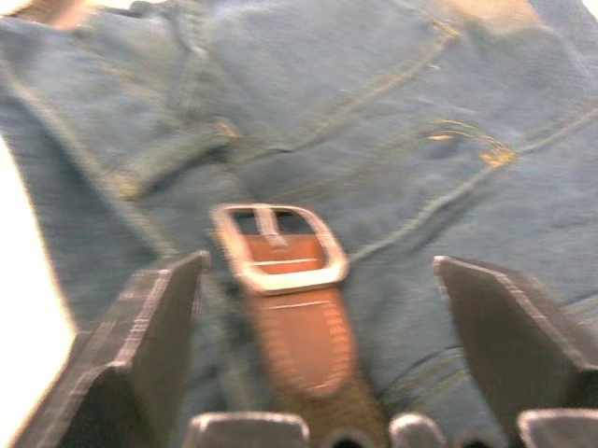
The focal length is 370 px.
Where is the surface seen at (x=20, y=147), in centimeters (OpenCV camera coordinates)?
(-12.0, -3.2, 15.6)

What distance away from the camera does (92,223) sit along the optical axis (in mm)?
144

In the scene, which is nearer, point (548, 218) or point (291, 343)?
point (291, 343)

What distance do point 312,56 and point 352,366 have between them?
17.7cm

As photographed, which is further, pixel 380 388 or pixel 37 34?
pixel 37 34

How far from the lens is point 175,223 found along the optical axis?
14.5cm

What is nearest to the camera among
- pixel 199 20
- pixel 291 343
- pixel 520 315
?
pixel 520 315

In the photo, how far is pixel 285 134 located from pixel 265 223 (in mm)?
58

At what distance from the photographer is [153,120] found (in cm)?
17.5

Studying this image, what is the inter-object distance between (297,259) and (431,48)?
17.7cm

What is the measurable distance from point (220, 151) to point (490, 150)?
0.14 metres

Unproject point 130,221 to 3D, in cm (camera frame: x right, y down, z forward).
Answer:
(-6.5, 0.0, 14.1)

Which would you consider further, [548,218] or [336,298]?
[548,218]

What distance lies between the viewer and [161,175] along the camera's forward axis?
0.510ft

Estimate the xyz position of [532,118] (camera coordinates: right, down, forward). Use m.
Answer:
(0.136, -0.061, 0.212)

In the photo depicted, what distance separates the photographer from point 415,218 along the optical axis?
0.543ft

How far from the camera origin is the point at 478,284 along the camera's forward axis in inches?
3.31

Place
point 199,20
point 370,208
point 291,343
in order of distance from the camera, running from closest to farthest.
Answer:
point 291,343, point 370,208, point 199,20

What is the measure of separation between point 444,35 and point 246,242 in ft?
0.66

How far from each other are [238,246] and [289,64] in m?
0.13

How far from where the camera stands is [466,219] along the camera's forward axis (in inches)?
6.71

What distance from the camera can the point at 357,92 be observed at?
20.5 cm

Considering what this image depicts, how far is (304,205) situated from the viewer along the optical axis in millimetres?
165
